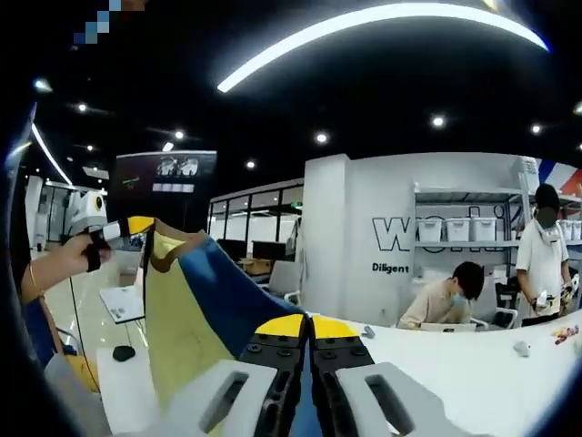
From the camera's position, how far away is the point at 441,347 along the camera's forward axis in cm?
37.4

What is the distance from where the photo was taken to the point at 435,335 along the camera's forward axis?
421 millimetres

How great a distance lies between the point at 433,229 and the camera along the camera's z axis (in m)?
0.967

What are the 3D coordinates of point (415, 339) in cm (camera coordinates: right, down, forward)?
(32.8, 31.8, 41.1)

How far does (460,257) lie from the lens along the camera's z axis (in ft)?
3.189

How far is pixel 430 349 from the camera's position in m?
0.371

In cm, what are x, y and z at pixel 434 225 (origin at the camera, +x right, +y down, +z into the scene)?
(81.2, -1.6, 96.6)

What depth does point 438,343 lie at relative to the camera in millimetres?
388

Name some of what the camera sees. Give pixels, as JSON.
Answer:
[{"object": "garment", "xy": [204, 309]}, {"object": "dark mouse", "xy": [123, 352]}, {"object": "long white table", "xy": [455, 364]}]

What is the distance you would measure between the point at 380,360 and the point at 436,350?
0.705 feet

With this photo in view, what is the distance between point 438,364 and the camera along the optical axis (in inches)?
12.48

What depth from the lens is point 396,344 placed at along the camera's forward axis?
1.290ft
